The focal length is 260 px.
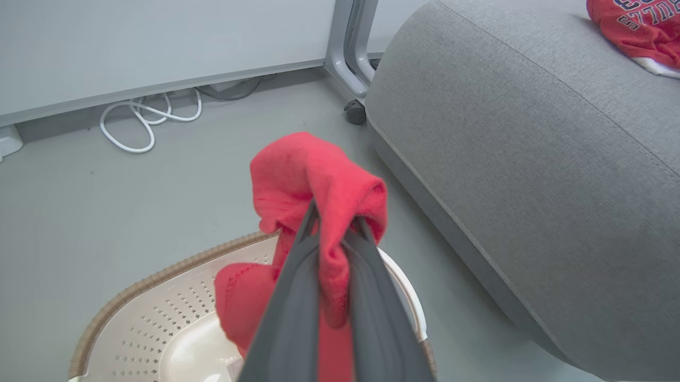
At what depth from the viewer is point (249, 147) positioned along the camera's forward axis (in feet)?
1.79

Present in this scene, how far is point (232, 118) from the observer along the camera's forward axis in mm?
588

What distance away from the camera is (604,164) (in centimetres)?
23.5

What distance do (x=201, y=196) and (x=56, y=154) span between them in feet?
0.92

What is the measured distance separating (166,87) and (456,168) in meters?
0.56

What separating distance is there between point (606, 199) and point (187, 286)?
1.403ft

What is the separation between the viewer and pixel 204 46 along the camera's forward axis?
487 mm

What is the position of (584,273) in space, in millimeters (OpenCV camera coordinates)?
(258, 95, 263)

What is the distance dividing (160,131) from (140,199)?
165mm

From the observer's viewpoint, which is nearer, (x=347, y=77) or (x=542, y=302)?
(x=542, y=302)

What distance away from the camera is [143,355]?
0.882 ft

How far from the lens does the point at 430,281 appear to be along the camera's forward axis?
45.4 cm

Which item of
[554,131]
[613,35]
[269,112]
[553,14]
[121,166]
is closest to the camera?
[554,131]

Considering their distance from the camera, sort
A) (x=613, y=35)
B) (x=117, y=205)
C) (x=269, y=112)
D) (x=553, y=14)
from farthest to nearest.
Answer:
1. (x=269, y=112)
2. (x=117, y=205)
3. (x=553, y=14)
4. (x=613, y=35)

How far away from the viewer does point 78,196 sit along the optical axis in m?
0.41

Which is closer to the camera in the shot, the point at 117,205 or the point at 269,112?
the point at 117,205

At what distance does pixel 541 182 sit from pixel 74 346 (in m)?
0.60

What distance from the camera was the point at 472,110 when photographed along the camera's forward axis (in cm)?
32.1

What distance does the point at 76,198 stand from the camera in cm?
41.0

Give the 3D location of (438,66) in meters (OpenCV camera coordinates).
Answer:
(0.133, -0.158, 0.346)

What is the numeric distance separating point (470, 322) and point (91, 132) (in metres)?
0.78

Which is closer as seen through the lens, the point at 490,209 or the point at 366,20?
the point at 490,209

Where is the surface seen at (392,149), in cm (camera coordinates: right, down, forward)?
(9.5, -6.2, 47.3)
